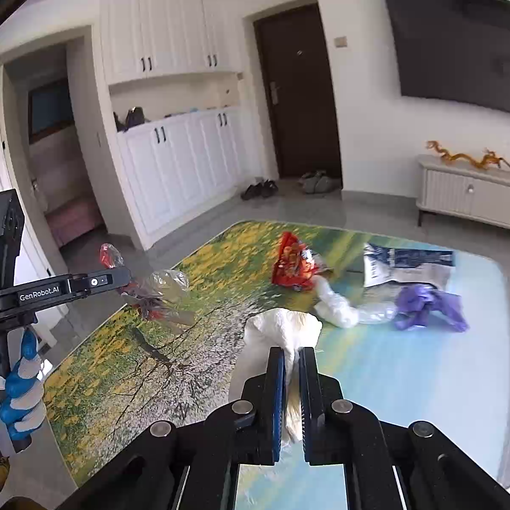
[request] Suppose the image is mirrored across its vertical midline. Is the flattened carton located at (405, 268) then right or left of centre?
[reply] Left.
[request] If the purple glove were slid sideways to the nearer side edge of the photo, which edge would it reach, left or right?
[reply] Right.
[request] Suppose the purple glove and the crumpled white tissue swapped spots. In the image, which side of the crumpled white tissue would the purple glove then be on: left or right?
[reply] Left.
